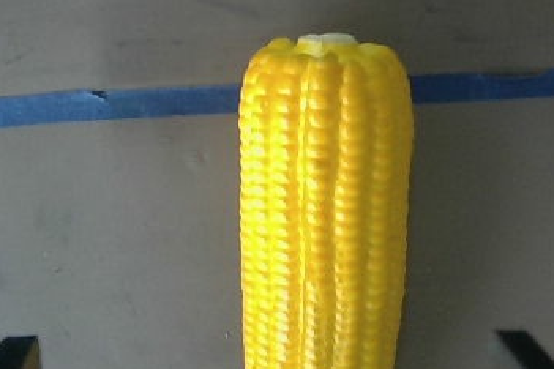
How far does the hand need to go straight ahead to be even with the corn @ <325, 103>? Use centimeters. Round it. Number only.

4

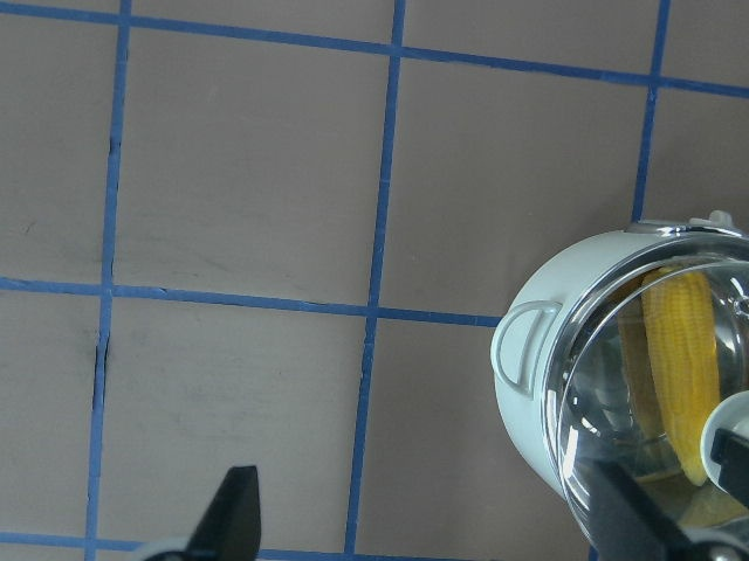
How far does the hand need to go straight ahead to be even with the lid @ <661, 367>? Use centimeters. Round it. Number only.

28

